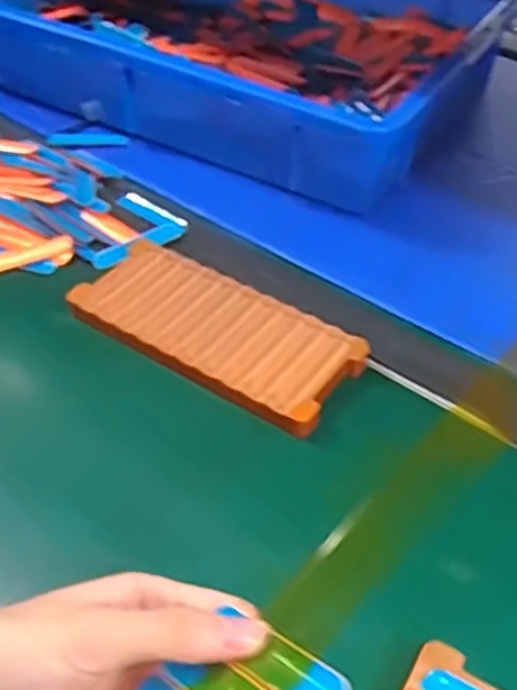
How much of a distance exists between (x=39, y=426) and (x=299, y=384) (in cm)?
16.5

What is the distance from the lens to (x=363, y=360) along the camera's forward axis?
453mm

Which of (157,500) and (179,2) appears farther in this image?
(179,2)

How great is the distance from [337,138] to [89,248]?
0.619ft

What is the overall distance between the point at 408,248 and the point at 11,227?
0.951 ft

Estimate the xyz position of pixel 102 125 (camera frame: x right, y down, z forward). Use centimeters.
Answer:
(-12.8, -18.0, 65.2)

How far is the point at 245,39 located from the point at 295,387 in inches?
16.37

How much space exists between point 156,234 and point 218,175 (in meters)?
0.085

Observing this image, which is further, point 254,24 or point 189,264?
point 254,24

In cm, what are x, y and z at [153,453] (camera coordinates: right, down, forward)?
(-6.7, 7.0, 49.3)

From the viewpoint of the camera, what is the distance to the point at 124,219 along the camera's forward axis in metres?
0.567

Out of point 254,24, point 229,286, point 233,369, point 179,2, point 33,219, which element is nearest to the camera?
point 233,369

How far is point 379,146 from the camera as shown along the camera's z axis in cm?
54.0

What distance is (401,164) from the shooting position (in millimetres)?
571

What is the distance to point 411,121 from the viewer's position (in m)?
0.544

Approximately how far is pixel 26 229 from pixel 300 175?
199 millimetres

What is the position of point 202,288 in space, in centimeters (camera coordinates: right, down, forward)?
(-3.5, -3.5, 49.1)

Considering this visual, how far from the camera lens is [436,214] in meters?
0.588

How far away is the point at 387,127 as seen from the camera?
1.765 feet

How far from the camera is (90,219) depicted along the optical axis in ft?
1.810

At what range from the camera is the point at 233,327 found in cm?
46.9

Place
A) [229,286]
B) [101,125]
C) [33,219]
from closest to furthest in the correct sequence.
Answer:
[229,286]
[33,219]
[101,125]

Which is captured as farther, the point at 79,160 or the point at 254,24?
the point at 254,24
